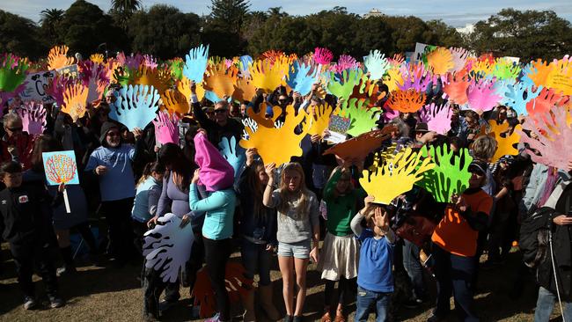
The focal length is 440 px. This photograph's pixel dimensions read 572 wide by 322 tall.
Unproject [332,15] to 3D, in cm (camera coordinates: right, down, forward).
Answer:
(651, -2053, 6262)

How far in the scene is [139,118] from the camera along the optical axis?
549 centimetres

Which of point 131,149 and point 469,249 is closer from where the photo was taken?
point 469,249

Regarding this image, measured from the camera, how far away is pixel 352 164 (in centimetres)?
430

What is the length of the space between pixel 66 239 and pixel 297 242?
2.97 m

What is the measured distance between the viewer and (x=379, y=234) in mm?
3771

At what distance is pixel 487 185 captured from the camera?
4637mm

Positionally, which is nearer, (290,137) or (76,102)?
(290,137)

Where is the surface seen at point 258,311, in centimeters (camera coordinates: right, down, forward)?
(-28, 155, 455)

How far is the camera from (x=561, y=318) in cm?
438

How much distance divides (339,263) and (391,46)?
62.0 m

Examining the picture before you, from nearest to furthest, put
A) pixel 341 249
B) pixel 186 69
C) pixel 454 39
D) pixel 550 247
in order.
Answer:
1. pixel 550 247
2. pixel 341 249
3. pixel 186 69
4. pixel 454 39

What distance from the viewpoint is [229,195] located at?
12.9 ft

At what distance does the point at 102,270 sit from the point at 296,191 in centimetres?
296

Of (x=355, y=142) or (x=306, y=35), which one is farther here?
(x=306, y=35)

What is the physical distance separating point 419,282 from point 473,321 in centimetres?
65

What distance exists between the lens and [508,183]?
18.1 feet

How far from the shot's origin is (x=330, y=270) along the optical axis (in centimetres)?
425

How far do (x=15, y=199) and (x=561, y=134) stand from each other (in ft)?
16.1

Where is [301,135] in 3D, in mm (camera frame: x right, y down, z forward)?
(131, -213, 3768)

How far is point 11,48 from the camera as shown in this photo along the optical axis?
42.2 meters

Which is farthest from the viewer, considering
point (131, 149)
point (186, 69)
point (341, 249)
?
point (186, 69)

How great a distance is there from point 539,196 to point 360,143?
72.2 inches
